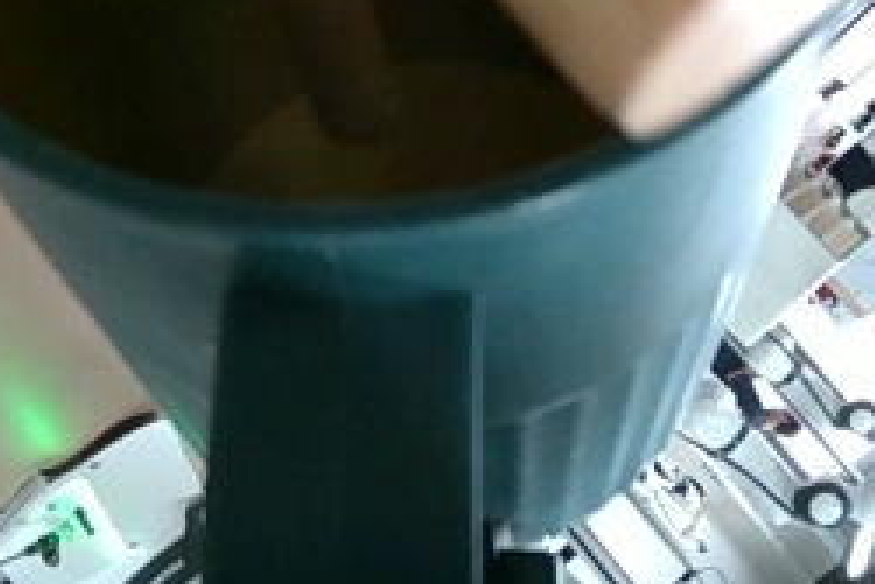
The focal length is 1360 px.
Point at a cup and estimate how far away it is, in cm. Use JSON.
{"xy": [435, 333], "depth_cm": 9.5}
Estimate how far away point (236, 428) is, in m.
0.093
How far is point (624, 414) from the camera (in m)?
0.130
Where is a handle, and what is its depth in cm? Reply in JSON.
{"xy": [341, 449], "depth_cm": 9.3}
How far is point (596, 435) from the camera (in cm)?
13.0
